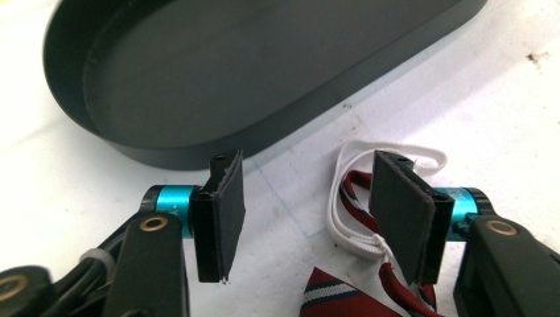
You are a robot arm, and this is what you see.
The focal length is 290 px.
depth to the tray at (264, 124)	13 cm.
more remote of the surface at (291, 194) and the surface at (86, 49)	The surface at (86, 49).
the surface at (95, 73) camera range	19 cm.
